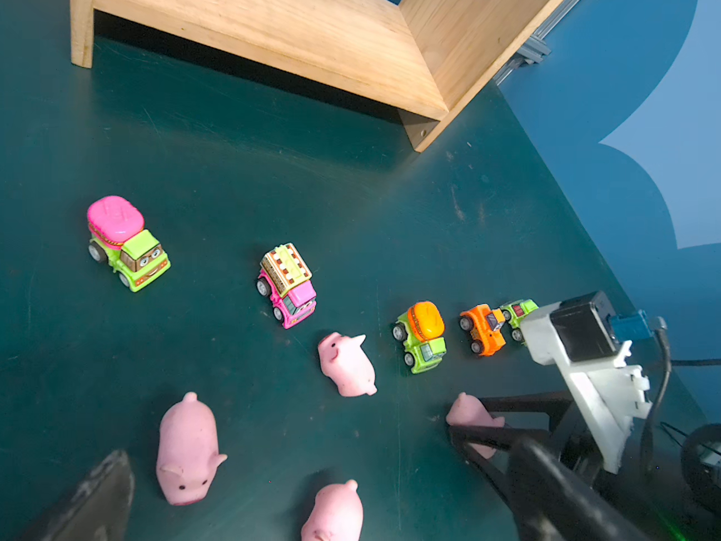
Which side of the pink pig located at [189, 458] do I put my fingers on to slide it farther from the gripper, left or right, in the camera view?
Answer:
right
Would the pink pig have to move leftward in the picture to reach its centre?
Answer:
no
